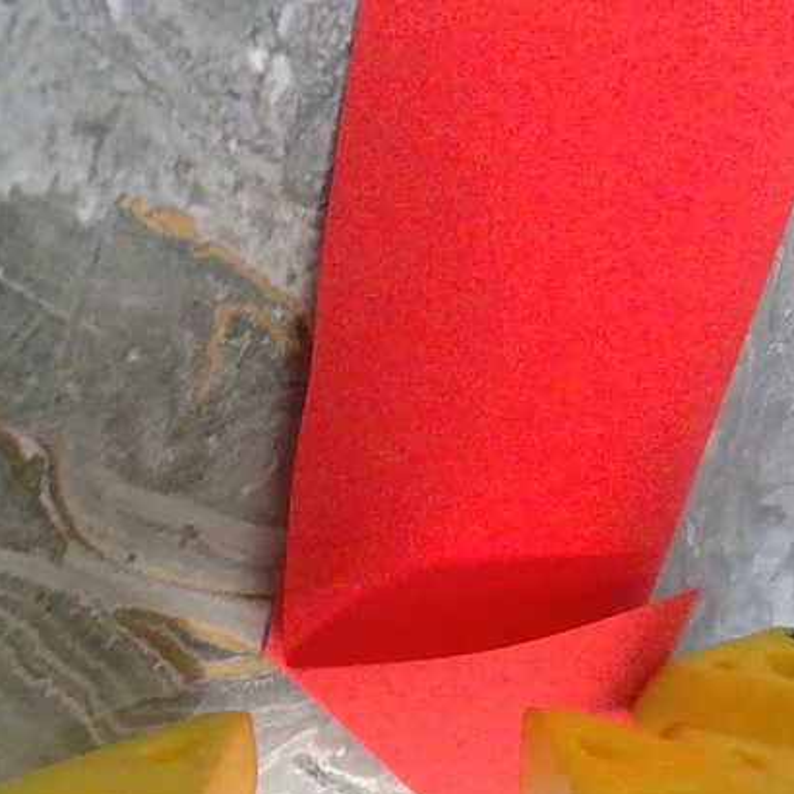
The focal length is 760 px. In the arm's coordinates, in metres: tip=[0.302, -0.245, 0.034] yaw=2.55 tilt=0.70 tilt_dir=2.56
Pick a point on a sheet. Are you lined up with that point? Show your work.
Sheet: pixel (558, 330)
Going straight down, the gripper lands at: (301, 677)
Error right in the image ~ 0.047 m
Error up in the image ~ 0.041 m
Image right, in the arm's axes = (cos(yaw), sin(yaw)) = (cos(2.55), sin(2.55)) = (-0.830, 0.558)
Image up, in the arm's axes = (-sin(yaw), cos(yaw)) = (-0.558, -0.830)
Move = error right * image right + error up * image up = 0.047 * (-0.830, 0.558) + 0.041 * (-0.558, -0.830) = (-0.062, -0.008) m
Goal = tip + move = (0.302, -0.245) + (-0.062, -0.008) = (0.240, -0.253) m
Distance to move = sqrt((-0.062)**2 + (-0.008)**2) = 0.063 m
Lined up (within 0.02 m)? 0.063 >= 0.02, so no
